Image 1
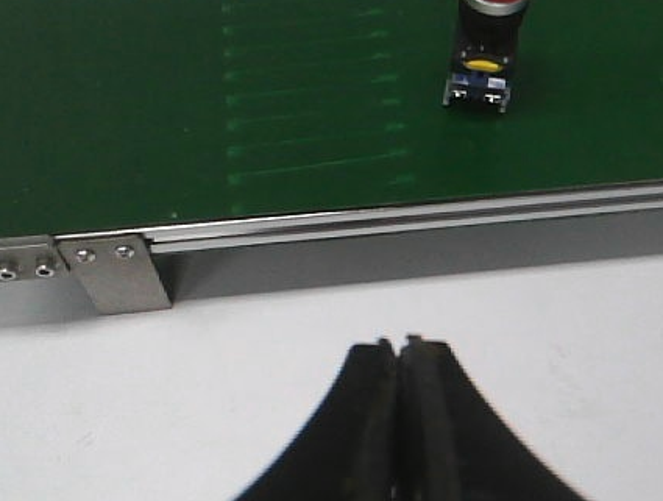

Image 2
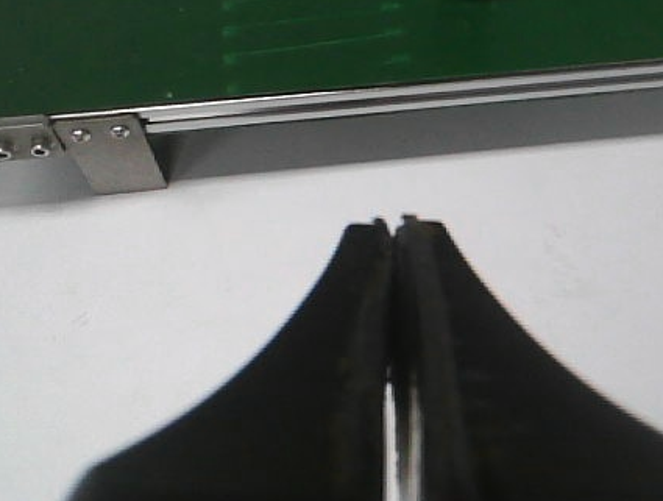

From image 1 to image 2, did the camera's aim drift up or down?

down

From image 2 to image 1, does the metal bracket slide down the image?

yes

